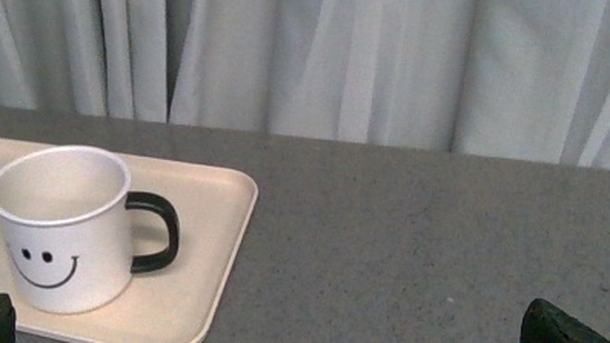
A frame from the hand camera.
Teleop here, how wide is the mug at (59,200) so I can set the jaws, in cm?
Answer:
10.7 centimeters.
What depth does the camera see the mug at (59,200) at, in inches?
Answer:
18.5 inches.
